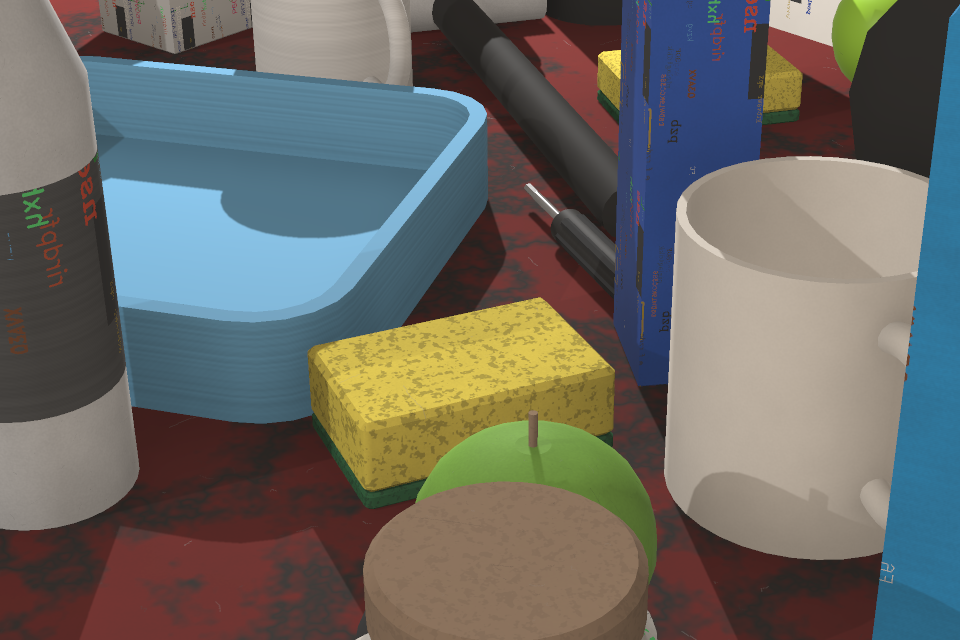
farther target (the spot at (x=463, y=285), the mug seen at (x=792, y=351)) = the spot at (x=463, y=285)
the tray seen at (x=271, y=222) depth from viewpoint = 721 mm
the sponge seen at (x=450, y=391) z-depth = 539 mm
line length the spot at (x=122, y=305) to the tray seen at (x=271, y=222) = 153 mm
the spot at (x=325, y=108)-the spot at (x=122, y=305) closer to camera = the spot at (x=122, y=305)
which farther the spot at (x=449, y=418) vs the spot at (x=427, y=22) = the spot at (x=427, y=22)
